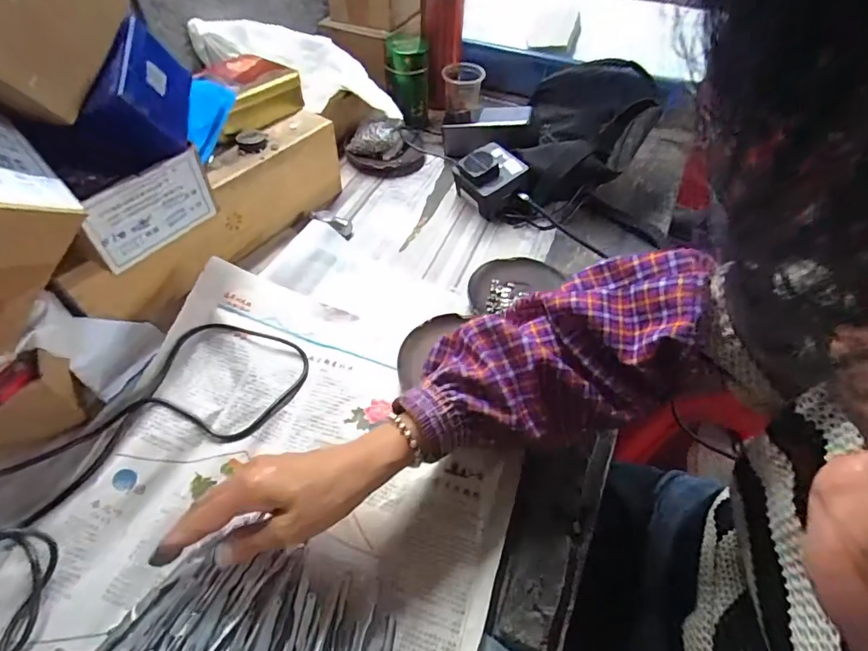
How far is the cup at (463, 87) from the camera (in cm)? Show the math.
Opposite edges: (463, 61), (463, 110)
Physical size: about 7.7 cm
Size in the image = 110 - 61 = 49 px
Focal length: about 460 px
Depth = focal length * physical size / size in the image = 460 * 7.7 / 49 = 72.3 cm
